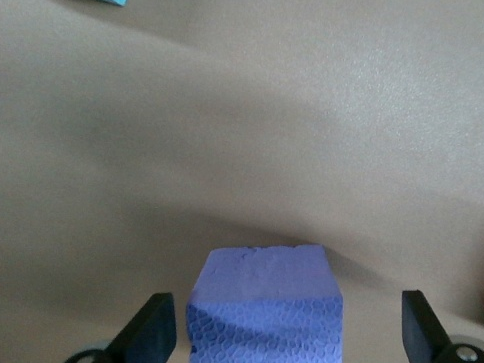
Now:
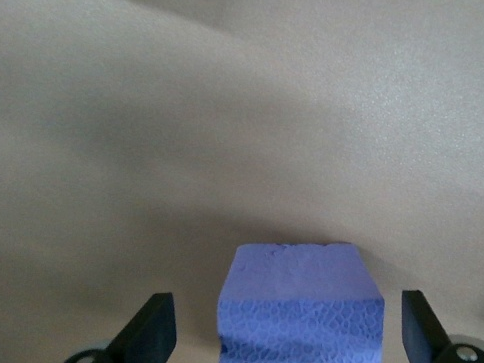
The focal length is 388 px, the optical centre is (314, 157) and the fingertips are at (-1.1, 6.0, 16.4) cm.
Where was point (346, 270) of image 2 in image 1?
[311, 270]
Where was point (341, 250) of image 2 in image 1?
[308, 251]
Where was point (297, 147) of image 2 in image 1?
[264, 155]
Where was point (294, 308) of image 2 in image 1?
[258, 308]
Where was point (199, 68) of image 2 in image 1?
[167, 82]
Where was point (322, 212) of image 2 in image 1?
[291, 215]
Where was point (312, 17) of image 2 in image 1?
[274, 31]
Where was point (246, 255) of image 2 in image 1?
[218, 259]
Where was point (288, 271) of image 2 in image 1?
[255, 273]
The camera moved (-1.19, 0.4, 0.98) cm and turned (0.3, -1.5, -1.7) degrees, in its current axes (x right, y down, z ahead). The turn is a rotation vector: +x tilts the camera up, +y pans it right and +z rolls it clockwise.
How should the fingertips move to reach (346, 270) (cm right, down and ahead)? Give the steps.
Match in image 1: (311, 270)
Lens distortion: small
With the camera's turn undone = (311, 270) rotated by (-0.3, 1.5, 1.7) degrees = (318, 272)
Disparity in x = 318 - 346 = -28 px
Pixels from centre = 318 - 314 = 4 px
Depth = (focal length × move right - pixels from centre × move ahead) / disparity = (388 × (-1.19) - 4 × 0.98) / (-28) = (-461.72 - 3.92) / (-28) = -465.64 / (-28) = 16.6 cm
Right of the camera = (x - centre x) × depth / focal length = (346 - 314) × 16.6 / 388 = 1.4 cm
Down from the camera = (y - centre y) × depth / focal length = (270 - 157) × 16.6 / 388 = 4.8 cm
Offset = (right, down, depth) - fingertips = (1.4, 4.8, 16.6) - (-1.1, 6.0, 16.4) = (2.5, -1.2, 0.2) cm
Between the fingers? maybe
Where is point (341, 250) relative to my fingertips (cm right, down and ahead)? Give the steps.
Match in image 1: (308, 251)
Lens distortion: small
With the camera's turn undone = (308, 251) rotated by (-0.3, 1.5, 1.7) degrees = (315, 253)
Disparity in x = 315 - 341 = -26 px
Pixels from centre = 315 - 314 = 1 px
Depth = (focal length × move right - pixels from centre × move ahead) / disparity = (388 × (-1.19) - 1 × 0.98) / (-26) = (-461.72 - 0.98) / (-26) = -462.7 / (-26) = 17.8 cm
Right of the camera = (x - centre x) × depth / focal length = (341 - 314) × 17.8 / 388 = 1.2 cm
Down from the camera = (y - centre y) × depth / focal length = (250 - 157) × 17.8 / 388 = 4.3 cm
Offset = (right, down, depth) - fingertips = (1.2, 4.3, 17.8) - (-1.1, 6.0, 16.4) = (2.3, -1.7, 1.4) cm
Between the fingers? no
